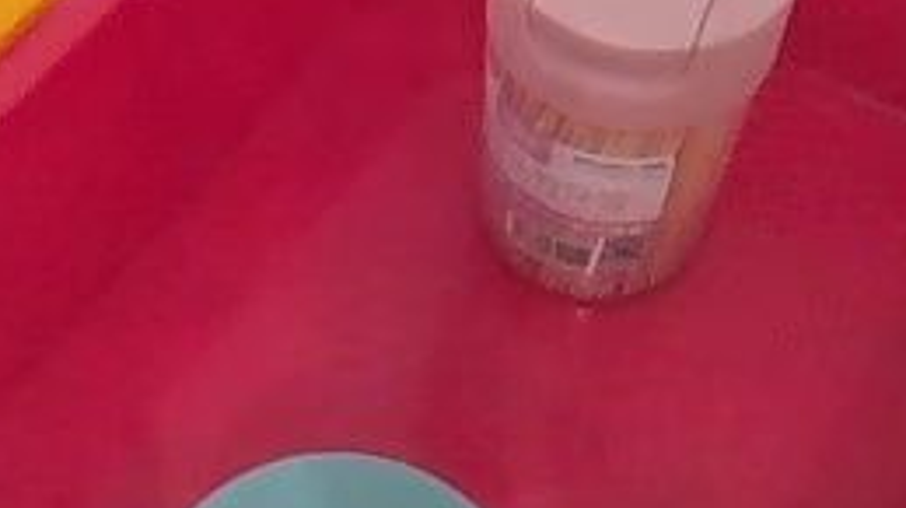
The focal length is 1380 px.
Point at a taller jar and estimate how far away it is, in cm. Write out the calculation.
Pixel: (641, 61)
Edges: (483, 15), (752, 105)
Size in pixels = √((752 - 483)² + (105 - 15)²) = 284 px
Actual size ≈ 4.7 cm
Depth = focal length · actual size / size in pixels = 1380 · 4.7 / 284 = 22.8 cm
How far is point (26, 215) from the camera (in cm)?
24.6
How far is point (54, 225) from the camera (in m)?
0.26
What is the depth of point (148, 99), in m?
0.26
